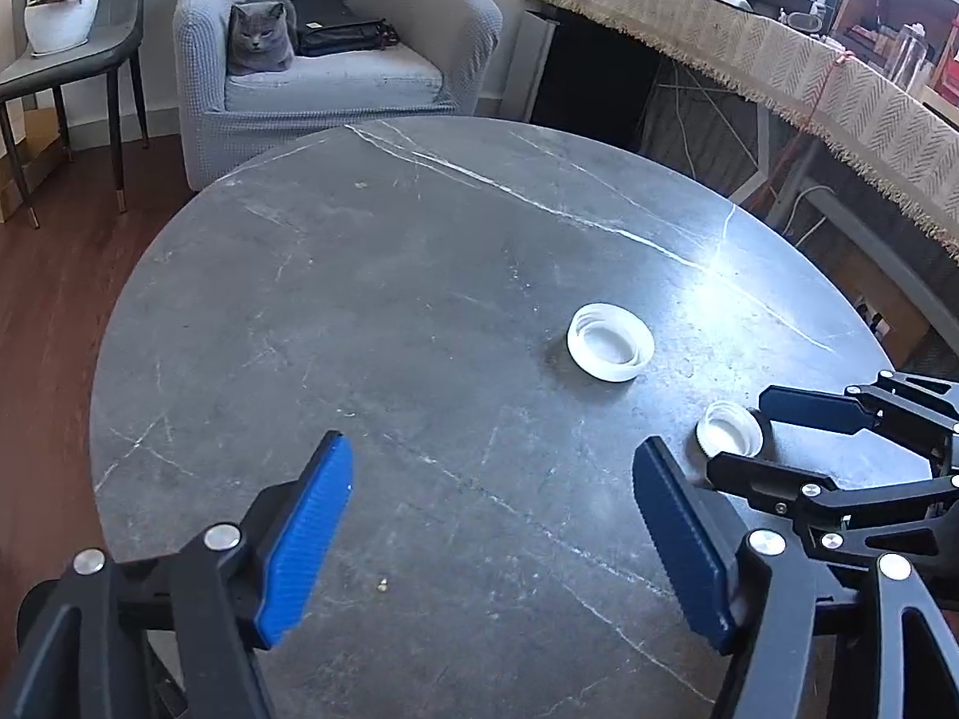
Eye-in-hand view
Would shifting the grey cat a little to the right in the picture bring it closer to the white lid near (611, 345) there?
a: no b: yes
b
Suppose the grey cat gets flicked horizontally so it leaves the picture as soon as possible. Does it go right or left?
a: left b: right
a
